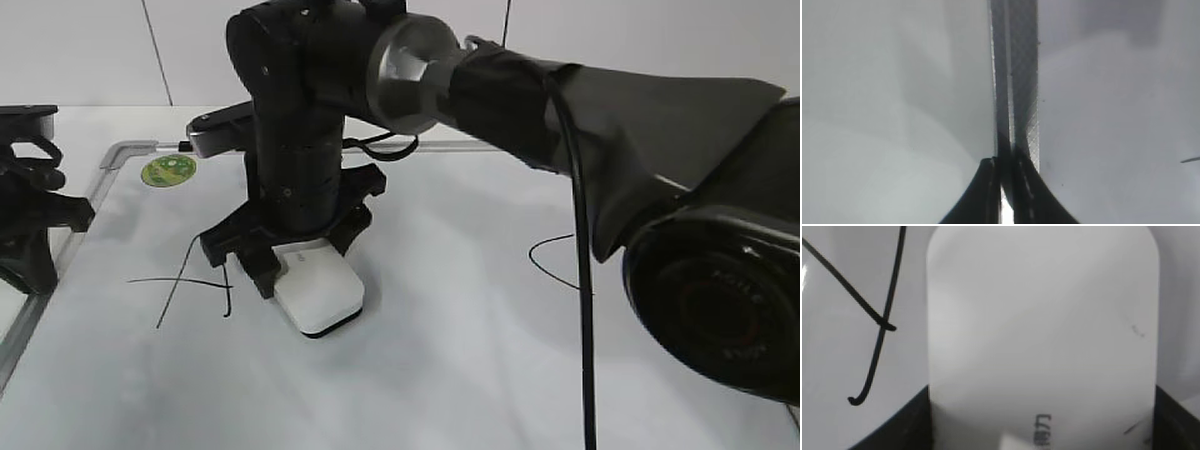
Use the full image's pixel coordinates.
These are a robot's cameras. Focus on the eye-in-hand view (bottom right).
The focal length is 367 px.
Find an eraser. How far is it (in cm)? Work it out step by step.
Pixel: (1042, 350)
Endpoints: (929, 362), (1156, 362)
Size in the image = 1156 - 929 = 227 px
True size ≈ 6.1 cm
Distance = focal length * true size / size in the image = 367 * 6.1 / 227 = 9.9 cm
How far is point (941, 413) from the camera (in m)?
0.101
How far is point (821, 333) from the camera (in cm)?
14.3
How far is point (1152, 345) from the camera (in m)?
0.098
